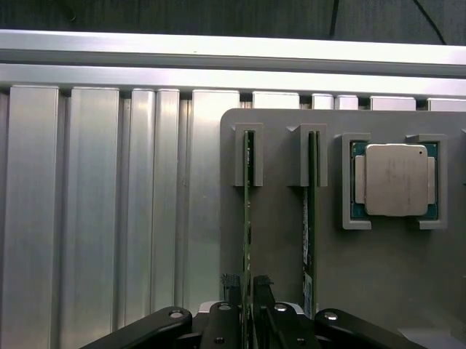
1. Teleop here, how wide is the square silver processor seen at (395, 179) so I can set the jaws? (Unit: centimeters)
Probably around 3.8 cm.
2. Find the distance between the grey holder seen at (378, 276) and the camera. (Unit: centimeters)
Roughly 18.1 cm from the viewpoint.
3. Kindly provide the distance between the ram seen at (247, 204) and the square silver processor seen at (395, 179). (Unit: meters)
That's roughly 0.089 m.
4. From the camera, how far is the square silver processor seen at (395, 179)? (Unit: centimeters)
Approximately 16.9 cm.
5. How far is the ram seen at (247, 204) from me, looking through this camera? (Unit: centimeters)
Depth: 16.3 cm.
